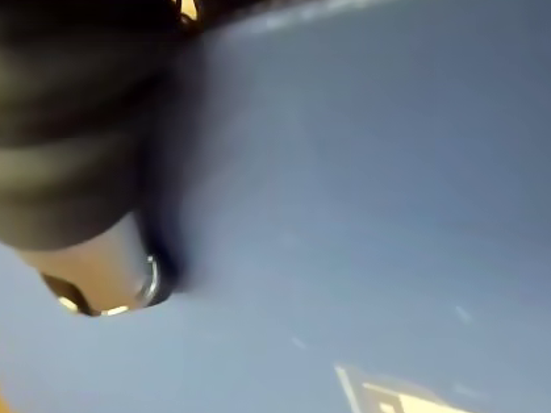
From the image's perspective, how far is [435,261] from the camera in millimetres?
63

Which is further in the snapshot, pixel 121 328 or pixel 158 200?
pixel 121 328

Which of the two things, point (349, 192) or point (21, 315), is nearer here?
point (349, 192)

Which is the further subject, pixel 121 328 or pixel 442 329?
pixel 121 328

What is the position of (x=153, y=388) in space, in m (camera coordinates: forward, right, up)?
(0.110, -0.035, -0.051)

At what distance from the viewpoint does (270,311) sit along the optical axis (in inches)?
3.01

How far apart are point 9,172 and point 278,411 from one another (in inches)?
2.95

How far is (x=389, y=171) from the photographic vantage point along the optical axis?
0.061 meters

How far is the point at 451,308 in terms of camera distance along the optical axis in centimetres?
6.5

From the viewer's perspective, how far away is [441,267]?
63 mm

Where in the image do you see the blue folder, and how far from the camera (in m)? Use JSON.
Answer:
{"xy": [413, 215], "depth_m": 0.062}

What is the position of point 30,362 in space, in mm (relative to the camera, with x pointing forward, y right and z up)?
(143, -91, -58)

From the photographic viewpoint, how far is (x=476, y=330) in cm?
6.6

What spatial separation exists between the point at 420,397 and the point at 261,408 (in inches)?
1.43

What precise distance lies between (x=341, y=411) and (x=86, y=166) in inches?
2.89

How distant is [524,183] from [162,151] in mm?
55

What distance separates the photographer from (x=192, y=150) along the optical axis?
66 millimetres

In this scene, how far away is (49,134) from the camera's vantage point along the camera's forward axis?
56mm
